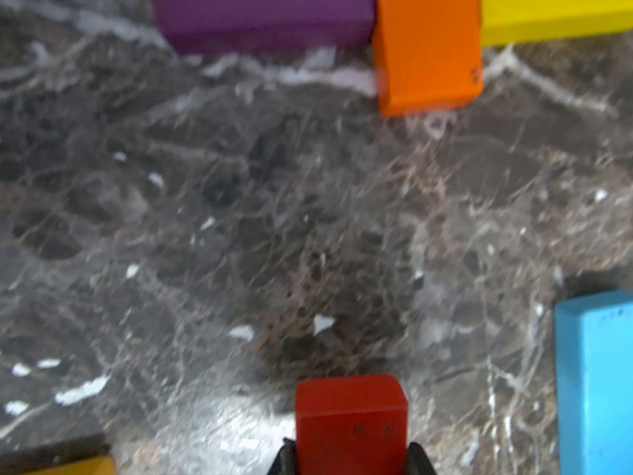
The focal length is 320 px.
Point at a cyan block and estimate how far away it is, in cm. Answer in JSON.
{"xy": [606, 325], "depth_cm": 11.0}
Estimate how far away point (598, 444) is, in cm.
11.7
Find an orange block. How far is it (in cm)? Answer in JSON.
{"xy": [429, 32], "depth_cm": 9.0}
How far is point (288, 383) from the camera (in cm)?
11.7
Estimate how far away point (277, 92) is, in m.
0.102
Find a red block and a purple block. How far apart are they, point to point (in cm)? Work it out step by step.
Red block: at (350, 412), depth ≈ 8.1 cm
Purple block: at (204, 26), depth ≈ 8.6 cm
Offset in the image plane ≈ 10.3 cm
Depth offset = 8.6 − 8.1 = 0.5 cm
Straight-line distance = √(offset in the image plane² + depth offset²) = √(10.3² + 0.5²) = 10.3 cm
